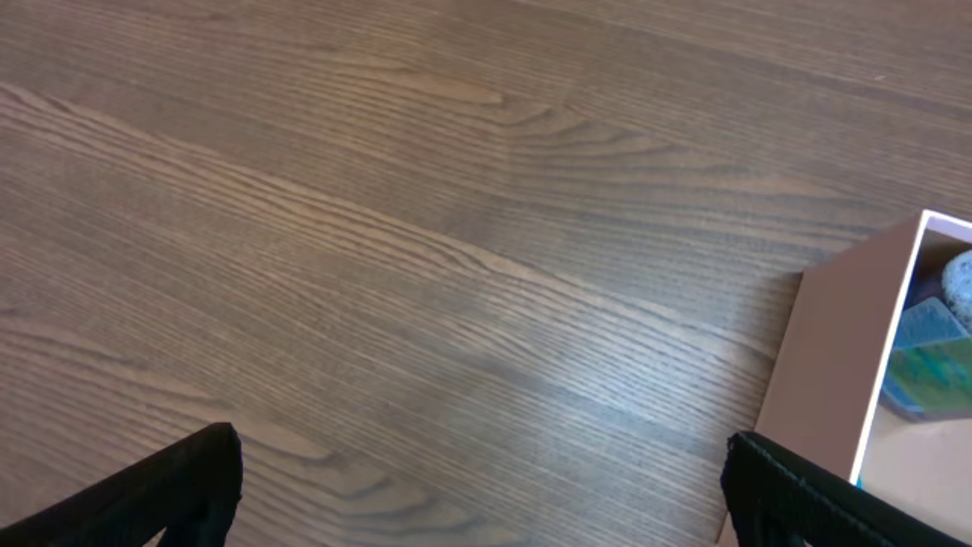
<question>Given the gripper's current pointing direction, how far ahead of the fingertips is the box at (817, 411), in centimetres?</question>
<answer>11.8 cm ahead.</answer>
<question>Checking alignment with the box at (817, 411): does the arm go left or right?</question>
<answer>My answer: right.</answer>
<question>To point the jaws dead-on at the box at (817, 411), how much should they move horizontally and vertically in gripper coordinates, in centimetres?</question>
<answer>Move 16.4 cm to the right and 9.5 cm down.</answer>
